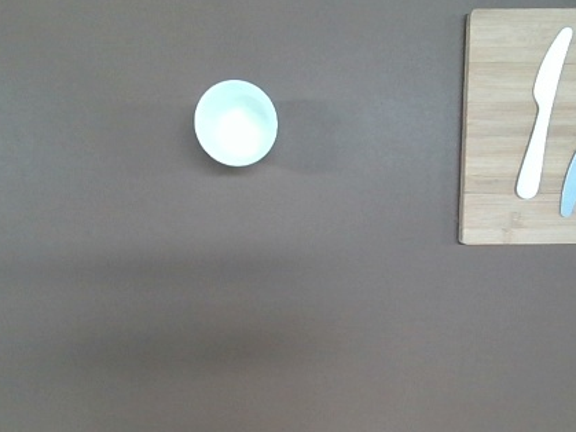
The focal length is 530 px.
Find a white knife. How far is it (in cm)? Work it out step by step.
Position in the image: (551, 65)
Opposite edges: (523, 197), (559, 31)
Span in pixels = √((559 - 523)² + (197 - 31)²) = 170 px
True span ≈ 16.9 cm
Depth = focal length · true span / span in pixels = 530 · 16.9 / 170 = 52.7 cm
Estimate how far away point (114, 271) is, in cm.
59.2
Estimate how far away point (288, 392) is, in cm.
61.9
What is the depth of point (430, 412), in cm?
62.3
